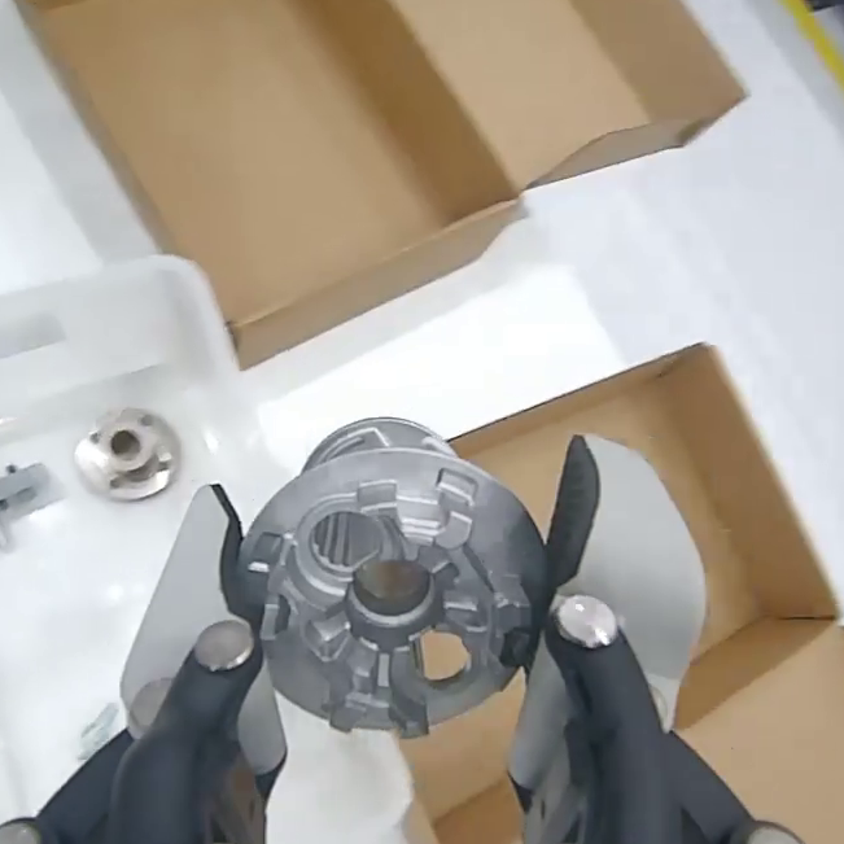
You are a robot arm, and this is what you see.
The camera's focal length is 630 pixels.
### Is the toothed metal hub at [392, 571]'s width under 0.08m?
yep

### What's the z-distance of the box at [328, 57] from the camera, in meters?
0.462m

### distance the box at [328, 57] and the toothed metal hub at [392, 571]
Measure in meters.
0.480m

